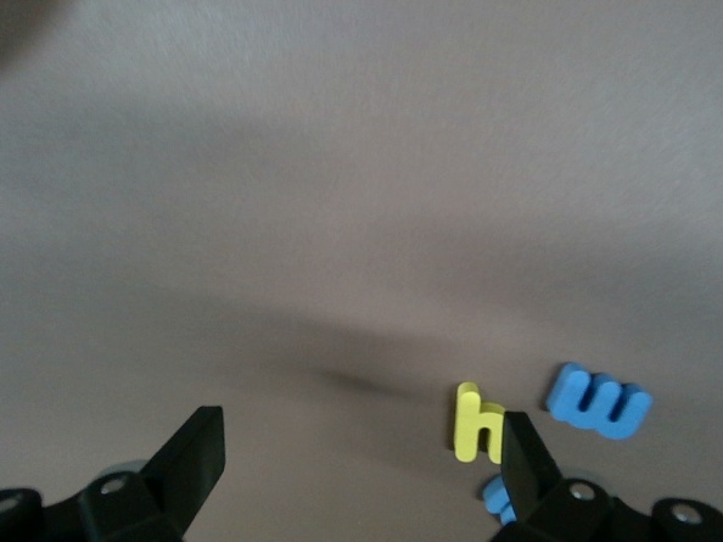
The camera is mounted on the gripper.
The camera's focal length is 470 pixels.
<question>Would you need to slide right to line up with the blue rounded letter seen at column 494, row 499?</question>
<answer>Yes</answer>
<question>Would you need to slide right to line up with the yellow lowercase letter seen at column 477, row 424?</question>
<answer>Yes</answer>
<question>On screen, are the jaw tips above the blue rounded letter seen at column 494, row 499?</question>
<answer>Yes.</answer>
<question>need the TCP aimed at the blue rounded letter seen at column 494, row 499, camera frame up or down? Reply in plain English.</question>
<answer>For the jaws to point directly at the blue rounded letter seen at column 494, row 499, the camera frame direction is down.</answer>
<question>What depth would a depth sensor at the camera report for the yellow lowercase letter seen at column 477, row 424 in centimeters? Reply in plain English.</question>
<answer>From the viewpoint of this photo, the yellow lowercase letter seen at column 477, row 424 is 19.7 centimetres away.</answer>
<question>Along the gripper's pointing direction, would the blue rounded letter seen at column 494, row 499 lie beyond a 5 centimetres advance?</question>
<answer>No</answer>
